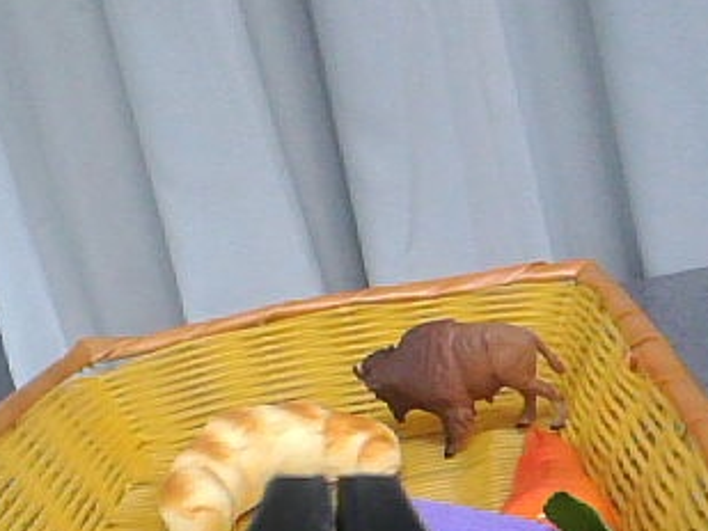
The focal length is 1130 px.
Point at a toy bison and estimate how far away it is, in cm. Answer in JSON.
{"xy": [443, 367], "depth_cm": 50.8}
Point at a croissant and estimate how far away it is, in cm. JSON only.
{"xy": [218, 479], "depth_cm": 48.1}
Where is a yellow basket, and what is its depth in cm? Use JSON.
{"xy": [30, 527], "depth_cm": 46.8}
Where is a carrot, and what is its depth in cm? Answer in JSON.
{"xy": [551, 468], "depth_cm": 38.7}
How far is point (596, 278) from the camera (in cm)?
55.1
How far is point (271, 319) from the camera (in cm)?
59.8
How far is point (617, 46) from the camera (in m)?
0.729
